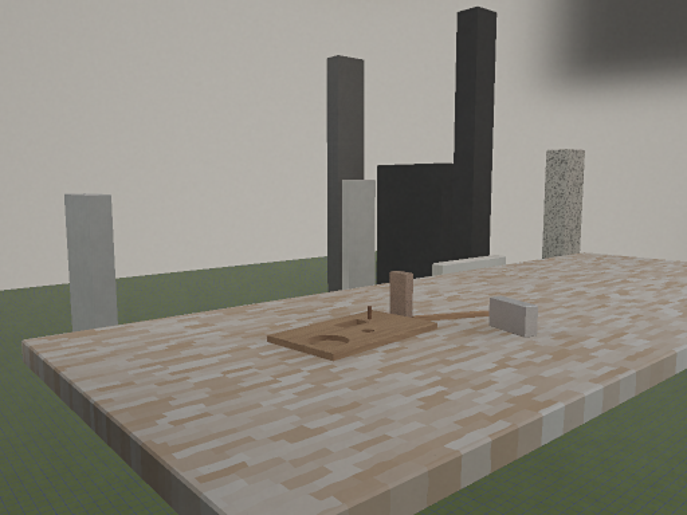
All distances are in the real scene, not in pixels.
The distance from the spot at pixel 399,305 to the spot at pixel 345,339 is 15.0 cm.
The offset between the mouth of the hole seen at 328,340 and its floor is 0.7 cm.
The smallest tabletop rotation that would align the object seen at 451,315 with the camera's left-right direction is 17°.
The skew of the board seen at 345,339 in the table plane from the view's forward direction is 44°.
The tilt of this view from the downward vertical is 83°.
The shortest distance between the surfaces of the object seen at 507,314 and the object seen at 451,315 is 4.5 cm.
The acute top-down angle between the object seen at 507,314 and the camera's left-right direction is 65°.
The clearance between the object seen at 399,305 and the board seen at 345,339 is 0.8 cm.
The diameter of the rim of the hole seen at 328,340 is 5.0 cm.
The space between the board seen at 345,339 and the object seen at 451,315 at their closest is 1.0 cm.
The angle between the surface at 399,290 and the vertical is 0°.
